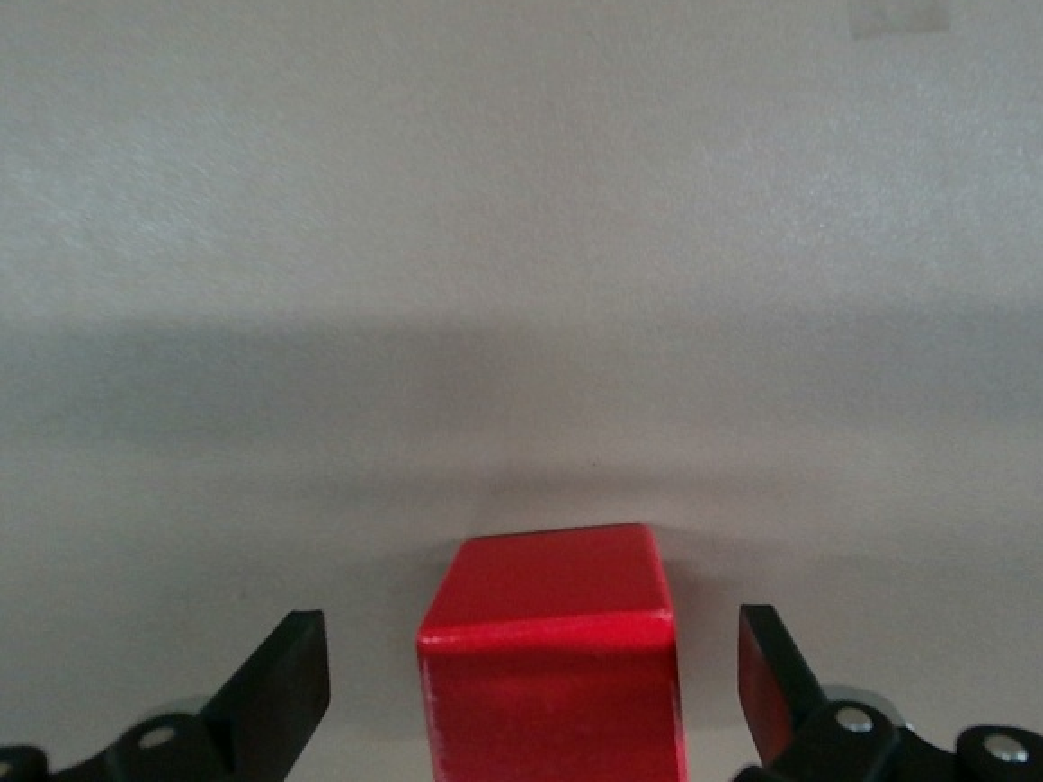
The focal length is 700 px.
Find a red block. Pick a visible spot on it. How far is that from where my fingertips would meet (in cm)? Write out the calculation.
Where the fingertips would meet: at (537, 622), depth ≈ 16.4 cm
Red block: at (545, 646), depth ≈ 13.0 cm
Forward = object depth - fingertip depth = 13.0 - 16.4 = -3.4 cm
Right of the fingertips ≈ 0.4 cm
Down from the fingertips ≈ -0.9 cm
Distance = √(forward² + right² + down²) = √((-3.4)² + 0.4² + (-0.9)²) = 3.5 cm
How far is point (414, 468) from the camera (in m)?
0.175
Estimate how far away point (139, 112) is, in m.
0.165
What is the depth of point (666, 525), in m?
0.176
